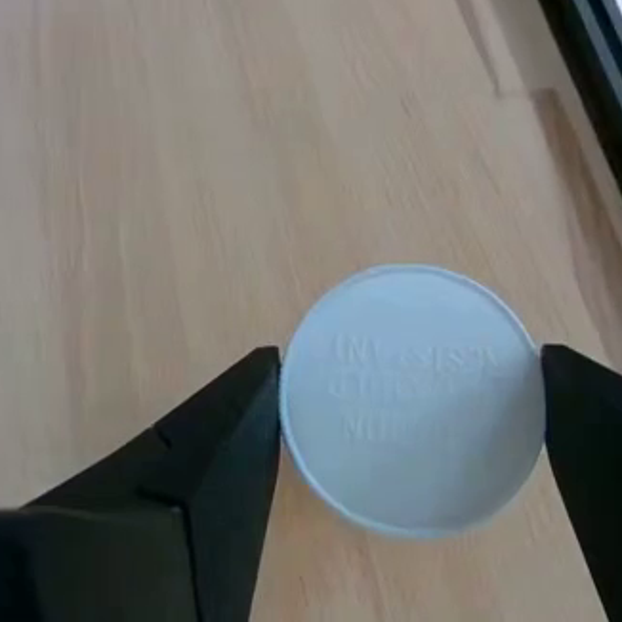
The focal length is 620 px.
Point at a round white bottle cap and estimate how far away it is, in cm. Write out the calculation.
Position in the image: (411, 373)
Endpoints: (413, 266), (413, 537)
Size in the image = 537 - 266 = 271 px
True size ≈ 4.2 cm
Distance from the camera = focal length × true size / size in the image = 620 × 4.2 / 271 = 9.6 cm
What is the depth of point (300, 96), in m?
0.185
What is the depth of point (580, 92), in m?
0.254
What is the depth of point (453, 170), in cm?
18.6
